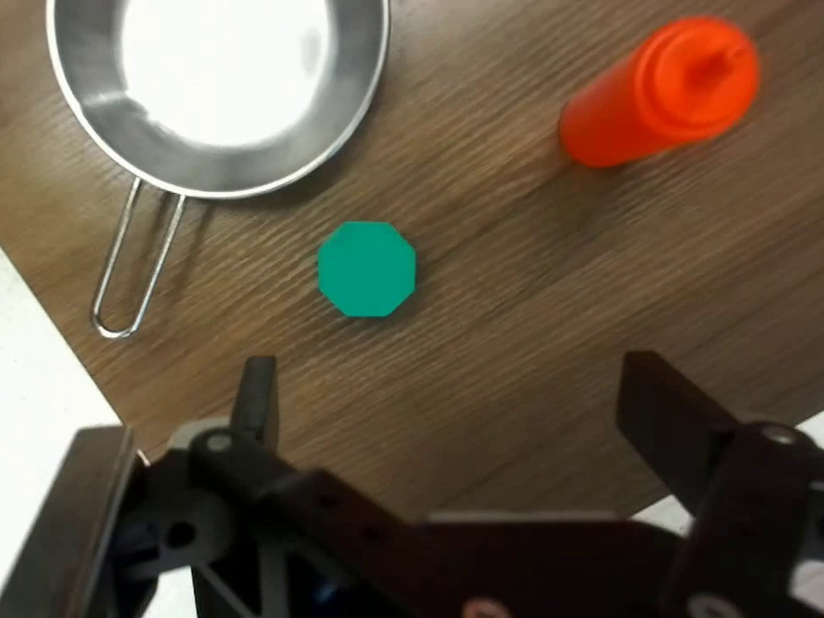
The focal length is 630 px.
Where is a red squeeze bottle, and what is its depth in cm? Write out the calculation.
Pixel: (660, 95)
Endpoints: (643, 42), (674, 148)
Apparent size = √((674 - 643)² + (148 - 42)²) = 110 px
True size ≈ 3.3 cm
Depth = focal length × true size / apparent size = 630 × 3.3 / 110 = 18.9 cm
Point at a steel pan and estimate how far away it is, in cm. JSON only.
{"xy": [218, 89], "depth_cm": 27.8}
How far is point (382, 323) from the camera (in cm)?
28.8
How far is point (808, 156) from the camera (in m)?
0.271
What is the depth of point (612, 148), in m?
0.227
